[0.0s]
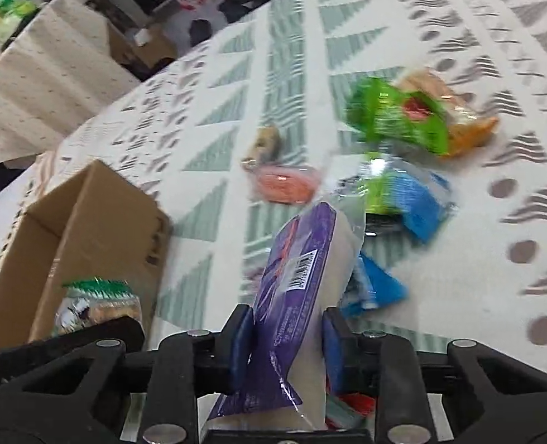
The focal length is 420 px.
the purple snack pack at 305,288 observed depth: 13.2 cm
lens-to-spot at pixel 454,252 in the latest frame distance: 21.8 cm
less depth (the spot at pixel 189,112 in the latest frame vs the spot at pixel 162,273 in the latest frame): the spot at pixel 162,273 in the latest frame
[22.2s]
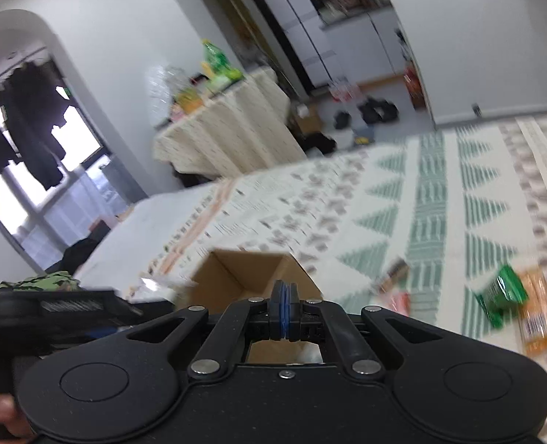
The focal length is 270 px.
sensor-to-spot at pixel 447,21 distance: 83.1 cm
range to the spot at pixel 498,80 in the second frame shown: 88.6 cm
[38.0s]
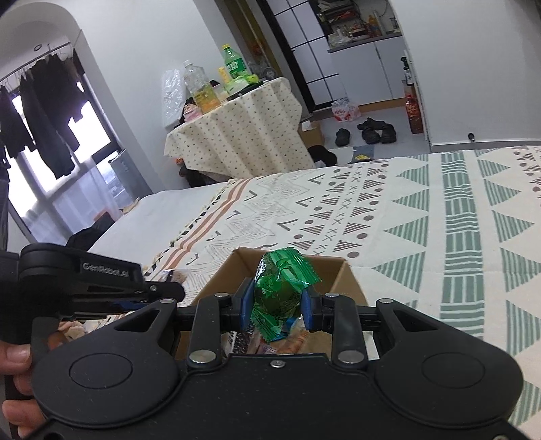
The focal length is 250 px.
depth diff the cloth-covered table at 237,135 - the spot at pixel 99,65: -24.9 cm
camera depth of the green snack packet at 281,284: 12.7 cm
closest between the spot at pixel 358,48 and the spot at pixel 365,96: the spot at pixel 358,48
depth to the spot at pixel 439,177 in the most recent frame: 40.4 cm
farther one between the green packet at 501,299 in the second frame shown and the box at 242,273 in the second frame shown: the box
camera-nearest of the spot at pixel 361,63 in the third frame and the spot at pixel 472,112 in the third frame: the spot at pixel 472,112 in the third frame
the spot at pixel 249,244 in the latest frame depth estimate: 49.9 cm
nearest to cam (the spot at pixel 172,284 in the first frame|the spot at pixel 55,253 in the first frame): the spot at pixel 172,284 in the first frame
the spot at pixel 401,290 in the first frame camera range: 22.0 cm
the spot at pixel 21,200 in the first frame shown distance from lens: 79.1 cm
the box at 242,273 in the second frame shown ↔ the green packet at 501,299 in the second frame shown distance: 32.5 cm
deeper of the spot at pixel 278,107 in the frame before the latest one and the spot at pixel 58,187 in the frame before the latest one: the spot at pixel 58,187 in the frame before the latest one
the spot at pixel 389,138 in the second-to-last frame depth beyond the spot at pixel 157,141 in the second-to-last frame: 45.2 cm
